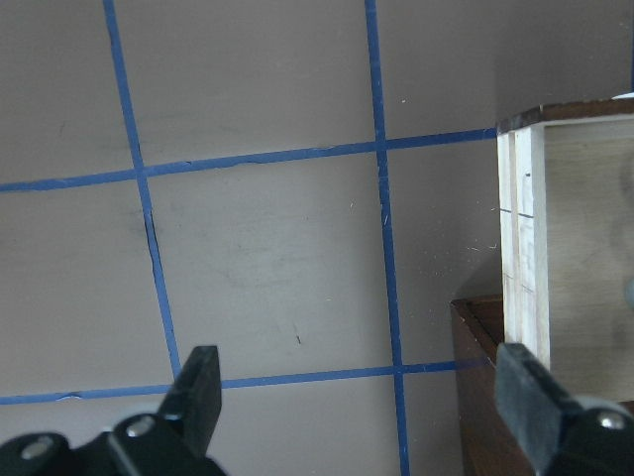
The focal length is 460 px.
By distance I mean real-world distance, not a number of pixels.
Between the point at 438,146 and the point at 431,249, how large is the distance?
0.335ft

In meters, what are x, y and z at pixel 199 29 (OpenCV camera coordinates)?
(-0.116, -0.193, 0.429)

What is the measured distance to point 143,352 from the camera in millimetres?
502

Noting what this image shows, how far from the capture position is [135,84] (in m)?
0.442

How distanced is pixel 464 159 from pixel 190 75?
273 mm

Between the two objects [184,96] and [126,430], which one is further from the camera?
[184,96]

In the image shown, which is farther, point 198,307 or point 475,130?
point 198,307

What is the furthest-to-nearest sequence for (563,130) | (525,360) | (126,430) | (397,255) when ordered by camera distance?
(397,255) > (563,130) > (525,360) > (126,430)

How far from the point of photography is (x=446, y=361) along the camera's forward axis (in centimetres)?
49.2

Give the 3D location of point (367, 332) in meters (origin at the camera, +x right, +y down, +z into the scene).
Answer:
(0.044, 0.101, 0.488)

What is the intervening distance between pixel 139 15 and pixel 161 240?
0.214m

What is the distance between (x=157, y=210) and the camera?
1.534 ft

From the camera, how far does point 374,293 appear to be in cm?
47.9

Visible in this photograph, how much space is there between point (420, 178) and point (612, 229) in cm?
17.3

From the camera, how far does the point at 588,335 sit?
0.346 m

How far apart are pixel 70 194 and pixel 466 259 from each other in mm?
404

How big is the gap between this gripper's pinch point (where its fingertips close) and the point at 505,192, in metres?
0.220

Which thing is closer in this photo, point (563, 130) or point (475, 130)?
point (563, 130)

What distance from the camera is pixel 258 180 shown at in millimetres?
458

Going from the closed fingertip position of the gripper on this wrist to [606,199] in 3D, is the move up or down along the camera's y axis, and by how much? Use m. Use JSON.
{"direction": "up", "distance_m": 0.065}

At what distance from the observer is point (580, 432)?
93 millimetres

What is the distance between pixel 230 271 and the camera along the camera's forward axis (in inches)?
18.85

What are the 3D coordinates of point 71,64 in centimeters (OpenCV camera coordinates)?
(-24.1, -16.4, 44.0)

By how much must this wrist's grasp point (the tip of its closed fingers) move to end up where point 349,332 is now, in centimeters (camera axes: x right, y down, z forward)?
(1.4, 6.2, 33.0)

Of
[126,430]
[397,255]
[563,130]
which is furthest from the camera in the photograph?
[397,255]

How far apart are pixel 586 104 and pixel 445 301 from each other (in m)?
0.261

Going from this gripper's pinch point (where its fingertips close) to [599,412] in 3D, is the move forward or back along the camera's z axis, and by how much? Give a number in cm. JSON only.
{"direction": "back", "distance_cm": 6.0}
